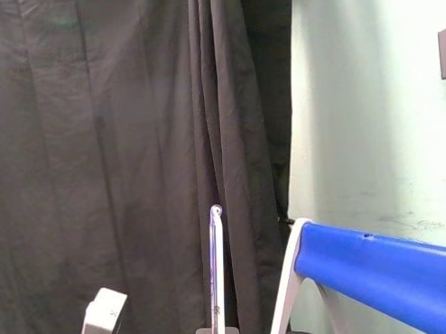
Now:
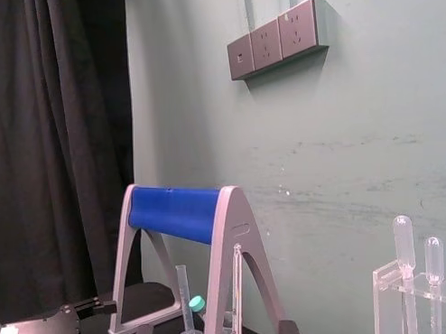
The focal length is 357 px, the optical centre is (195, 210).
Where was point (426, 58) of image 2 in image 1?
out of view
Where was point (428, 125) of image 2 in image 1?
out of view
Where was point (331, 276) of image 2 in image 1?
out of view
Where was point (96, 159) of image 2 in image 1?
[250, 179]
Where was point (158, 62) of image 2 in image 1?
[327, 68]
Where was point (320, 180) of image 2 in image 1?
out of view
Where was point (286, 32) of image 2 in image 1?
out of view
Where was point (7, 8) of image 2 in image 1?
[173, 26]
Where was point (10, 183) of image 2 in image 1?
[161, 200]
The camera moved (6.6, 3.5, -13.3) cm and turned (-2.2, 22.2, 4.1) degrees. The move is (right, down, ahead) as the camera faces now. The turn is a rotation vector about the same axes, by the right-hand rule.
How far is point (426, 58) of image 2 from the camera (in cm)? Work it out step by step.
In image 1: out of view, so can't triangulate
Estimated depth ≈ 55.4 cm
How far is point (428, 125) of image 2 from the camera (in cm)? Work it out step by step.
In image 1: out of view, so can't triangulate
Estimated depth ≈ 56.9 cm
